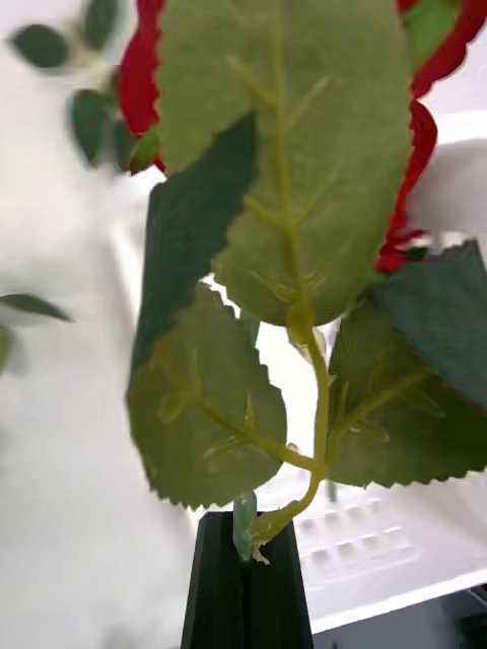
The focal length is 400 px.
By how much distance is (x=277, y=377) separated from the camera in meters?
0.384

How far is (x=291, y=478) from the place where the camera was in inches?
16.19

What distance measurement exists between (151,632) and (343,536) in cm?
25.0

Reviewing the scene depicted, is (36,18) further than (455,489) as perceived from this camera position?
No

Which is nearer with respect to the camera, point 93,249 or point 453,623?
point 93,249

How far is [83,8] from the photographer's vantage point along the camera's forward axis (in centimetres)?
29.0

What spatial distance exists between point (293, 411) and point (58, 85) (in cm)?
34.5

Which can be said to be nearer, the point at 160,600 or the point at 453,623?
the point at 160,600

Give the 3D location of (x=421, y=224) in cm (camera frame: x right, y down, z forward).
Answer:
(15.9, -8.8, 34.4)

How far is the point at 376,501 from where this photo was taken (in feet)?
1.378

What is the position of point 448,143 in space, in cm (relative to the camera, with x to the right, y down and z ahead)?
(15.2, -13.1, 28.4)

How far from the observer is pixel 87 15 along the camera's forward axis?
290 millimetres

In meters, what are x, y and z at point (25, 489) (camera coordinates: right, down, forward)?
(-0.205, 0.158, 0.381)

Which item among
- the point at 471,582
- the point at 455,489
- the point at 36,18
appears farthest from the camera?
the point at 455,489

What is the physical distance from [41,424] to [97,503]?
0.100 meters

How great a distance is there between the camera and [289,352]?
1.248 ft

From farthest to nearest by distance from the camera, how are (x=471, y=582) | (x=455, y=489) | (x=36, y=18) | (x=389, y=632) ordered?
(x=389, y=632)
(x=455, y=489)
(x=471, y=582)
(x=36, y=18)

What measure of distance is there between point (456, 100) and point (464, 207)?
117 mm

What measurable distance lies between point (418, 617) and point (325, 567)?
1405 mm

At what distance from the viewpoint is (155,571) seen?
16.70 inches

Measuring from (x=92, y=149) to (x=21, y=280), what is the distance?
0.124 metres

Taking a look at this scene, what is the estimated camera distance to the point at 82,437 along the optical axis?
1.235 ft

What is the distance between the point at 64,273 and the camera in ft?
1.109
